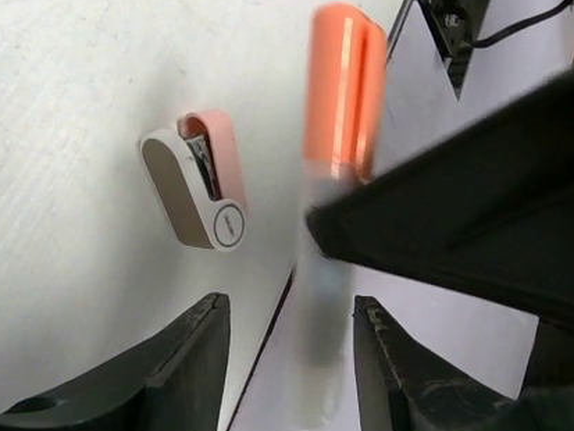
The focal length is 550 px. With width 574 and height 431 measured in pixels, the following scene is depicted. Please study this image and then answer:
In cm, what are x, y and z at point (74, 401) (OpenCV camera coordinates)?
(-2.9, 2.6, 7.5)

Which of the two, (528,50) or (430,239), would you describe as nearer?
(430,239)

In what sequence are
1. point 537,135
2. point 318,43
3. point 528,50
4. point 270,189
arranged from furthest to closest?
point 528,50, point 270,189, point 318,43, point 537,135

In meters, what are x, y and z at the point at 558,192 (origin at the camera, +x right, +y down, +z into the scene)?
(0.061, -0.005, 0.120)

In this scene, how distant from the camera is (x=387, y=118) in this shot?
419mm

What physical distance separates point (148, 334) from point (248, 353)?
0.249ft

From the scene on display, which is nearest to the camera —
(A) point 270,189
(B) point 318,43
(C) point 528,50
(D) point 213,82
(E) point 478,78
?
(B) point 318,43

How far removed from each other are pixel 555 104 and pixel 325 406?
9.9 cm

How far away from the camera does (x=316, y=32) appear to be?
144 mm

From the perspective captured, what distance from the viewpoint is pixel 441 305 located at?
531 mm

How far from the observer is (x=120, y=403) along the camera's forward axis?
0.242 ft

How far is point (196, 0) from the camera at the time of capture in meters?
0.28

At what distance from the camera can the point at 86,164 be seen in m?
0.24

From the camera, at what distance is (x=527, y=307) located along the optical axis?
0.13m

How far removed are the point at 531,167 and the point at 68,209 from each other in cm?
18.4

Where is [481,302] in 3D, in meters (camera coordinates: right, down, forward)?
(0.227, 0.101, 0.622)

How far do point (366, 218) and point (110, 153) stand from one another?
5.89 inches

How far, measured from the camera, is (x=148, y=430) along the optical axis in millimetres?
78

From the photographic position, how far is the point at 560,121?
11.7 centimetres

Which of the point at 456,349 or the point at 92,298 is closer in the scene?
the point at 92,298

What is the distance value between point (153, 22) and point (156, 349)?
197mm

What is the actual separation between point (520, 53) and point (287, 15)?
0.43 metres
